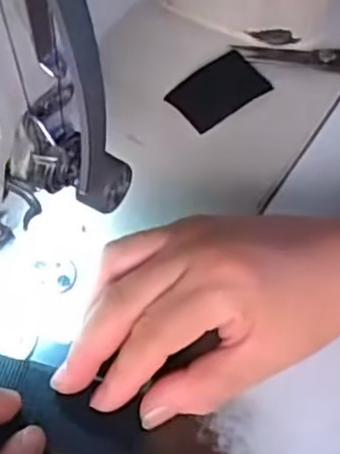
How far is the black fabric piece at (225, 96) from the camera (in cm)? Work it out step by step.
Edges: (180, 113), (254, 66)
Physical size ≈ 5.2 cm
Apparent size = √((254 − 180)² + (113 − 66)²) = 88 px
Focal length ≈ 710 px
Depth = focal length × physical size ÷ apparent size = 710 × 5.2 ÷ 88 = 42.0 cm
